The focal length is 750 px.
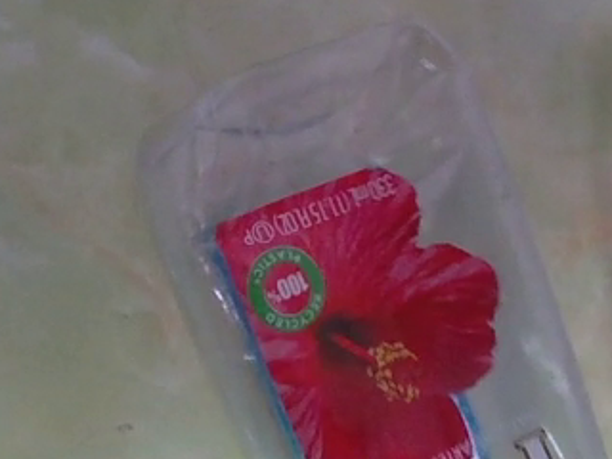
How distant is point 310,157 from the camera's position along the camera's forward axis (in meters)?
0.119

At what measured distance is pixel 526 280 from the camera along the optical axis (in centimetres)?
12.1

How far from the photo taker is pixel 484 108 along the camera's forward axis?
0.178m

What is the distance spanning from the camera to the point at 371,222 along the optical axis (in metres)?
0.118

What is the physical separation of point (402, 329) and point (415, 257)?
0.038ft

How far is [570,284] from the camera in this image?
182 millimetres

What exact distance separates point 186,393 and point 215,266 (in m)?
0.051

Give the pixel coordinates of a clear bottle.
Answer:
(387, 421)

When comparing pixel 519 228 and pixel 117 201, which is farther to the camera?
pixel 117 201

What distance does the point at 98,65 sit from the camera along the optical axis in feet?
0.502

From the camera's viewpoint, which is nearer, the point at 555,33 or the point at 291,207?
the point at 291,207

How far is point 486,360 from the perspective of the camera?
0.385 ft

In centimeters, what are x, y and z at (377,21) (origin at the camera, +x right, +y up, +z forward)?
(1.7, 4.7, 17.2)

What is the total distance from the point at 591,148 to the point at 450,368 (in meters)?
0.097

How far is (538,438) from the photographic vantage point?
11.7 centimetres

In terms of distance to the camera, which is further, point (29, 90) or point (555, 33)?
point (555, 33)

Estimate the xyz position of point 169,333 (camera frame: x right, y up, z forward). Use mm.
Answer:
(-26, -21, 153)

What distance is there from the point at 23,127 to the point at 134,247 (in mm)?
30
